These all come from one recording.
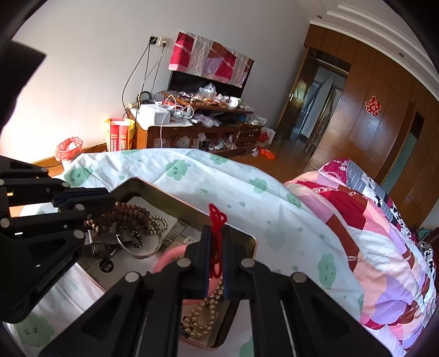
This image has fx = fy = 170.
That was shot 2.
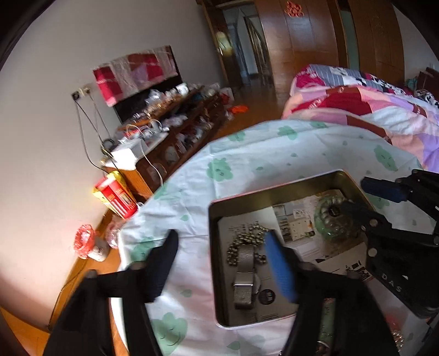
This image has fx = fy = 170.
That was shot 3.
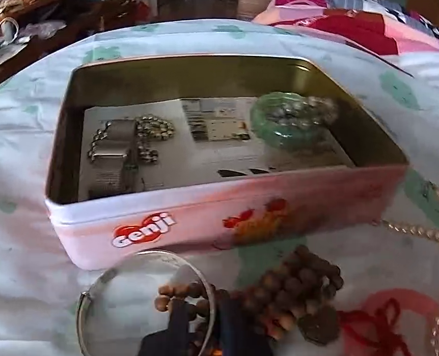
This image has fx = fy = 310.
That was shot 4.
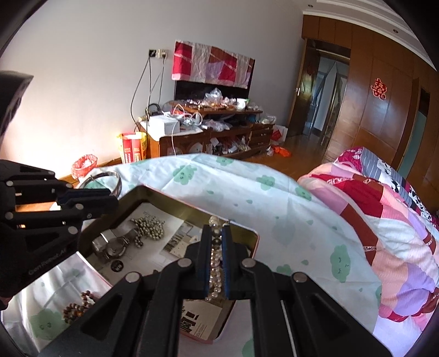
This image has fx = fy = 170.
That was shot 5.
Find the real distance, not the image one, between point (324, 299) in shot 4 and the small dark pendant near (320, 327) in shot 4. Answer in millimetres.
about 20 millimeters
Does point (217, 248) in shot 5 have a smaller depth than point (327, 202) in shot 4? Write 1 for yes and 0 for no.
1
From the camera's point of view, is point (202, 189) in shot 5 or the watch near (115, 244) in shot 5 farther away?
point (202, 189) in shot 5
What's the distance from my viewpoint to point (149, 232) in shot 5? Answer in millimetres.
about 231 millimeters
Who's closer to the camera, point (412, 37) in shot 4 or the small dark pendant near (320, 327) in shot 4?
the small dark pendant near (320, 327) in shot 4
